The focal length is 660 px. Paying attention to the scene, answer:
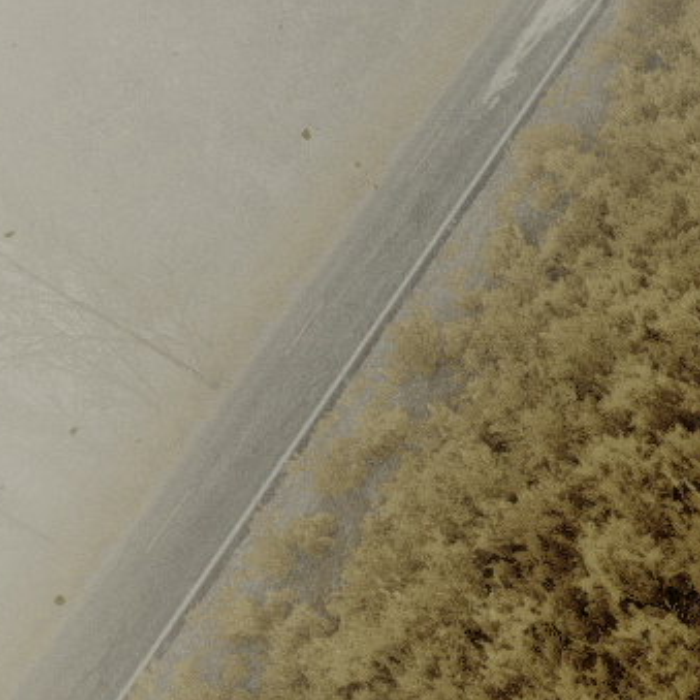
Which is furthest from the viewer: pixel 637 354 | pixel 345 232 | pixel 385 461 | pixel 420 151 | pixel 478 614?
pixel 345 232

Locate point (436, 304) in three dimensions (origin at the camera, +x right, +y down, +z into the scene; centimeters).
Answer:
(133, -68, 1005)

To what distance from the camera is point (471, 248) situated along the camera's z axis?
1031cm

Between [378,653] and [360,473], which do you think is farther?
[360,473]

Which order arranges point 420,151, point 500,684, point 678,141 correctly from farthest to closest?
point 420,151 → point 678,141 → point 500,684

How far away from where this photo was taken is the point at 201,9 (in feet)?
94.0

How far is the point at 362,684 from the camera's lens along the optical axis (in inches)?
235

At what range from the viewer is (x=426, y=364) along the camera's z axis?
866 cm

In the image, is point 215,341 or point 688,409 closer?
point 688,409

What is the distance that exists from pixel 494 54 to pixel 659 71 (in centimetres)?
844

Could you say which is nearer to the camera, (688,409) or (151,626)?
(688,409)

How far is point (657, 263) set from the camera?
6.07m

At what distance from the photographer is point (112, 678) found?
10.8 m

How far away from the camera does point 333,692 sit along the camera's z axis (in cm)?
591

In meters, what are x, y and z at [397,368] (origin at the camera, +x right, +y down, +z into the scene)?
(0.64, 0.26, 8.70)

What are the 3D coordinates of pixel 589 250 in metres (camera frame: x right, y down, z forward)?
(2.58, -1.05, 7.06)

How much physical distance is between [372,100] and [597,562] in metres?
28.5

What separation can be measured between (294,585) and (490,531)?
342cm

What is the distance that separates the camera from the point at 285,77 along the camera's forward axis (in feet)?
110

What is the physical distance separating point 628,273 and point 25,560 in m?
29.6

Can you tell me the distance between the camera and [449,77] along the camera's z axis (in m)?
20.3

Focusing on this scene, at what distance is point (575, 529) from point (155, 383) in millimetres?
30086

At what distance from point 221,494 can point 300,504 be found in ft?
9.94
